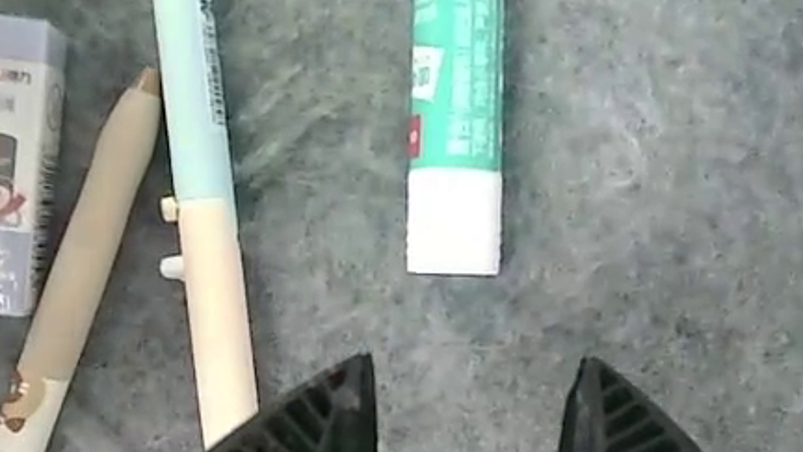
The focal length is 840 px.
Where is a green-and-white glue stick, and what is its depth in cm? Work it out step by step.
Pixel: (454, 73)
Edges: (411, 76), (502, 77)
Size in the image = sqrt((502 - 411)**2 + (77 - 76)**2) = 91 px
True size ~ 2.0 cm
Distance = focal length * true size / size in the image = 840 * 2.0 / 91 = 18.5 cm
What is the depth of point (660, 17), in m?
0.197
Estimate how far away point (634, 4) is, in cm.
19.6
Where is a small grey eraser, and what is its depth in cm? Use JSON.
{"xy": [0, 162], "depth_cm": 17.1}
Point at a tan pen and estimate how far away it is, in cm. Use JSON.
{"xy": [62, 307], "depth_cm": 17.7}
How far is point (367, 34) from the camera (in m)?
0.190
